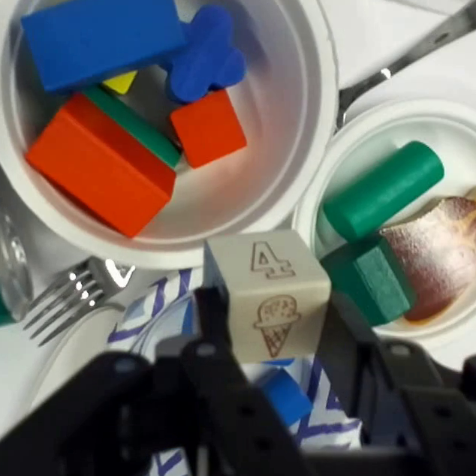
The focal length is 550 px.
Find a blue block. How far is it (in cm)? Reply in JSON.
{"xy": [206, 67], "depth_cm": 24.6}
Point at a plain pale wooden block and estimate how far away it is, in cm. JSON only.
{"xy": [263, 268], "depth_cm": 15.7}
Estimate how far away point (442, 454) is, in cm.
8.6
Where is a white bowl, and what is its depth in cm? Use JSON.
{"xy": [236, 194], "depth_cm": 27.3}
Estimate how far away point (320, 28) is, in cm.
24.1
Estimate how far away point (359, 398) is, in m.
0.135
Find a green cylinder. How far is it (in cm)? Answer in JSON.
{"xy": [390, 187], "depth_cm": 29.9}
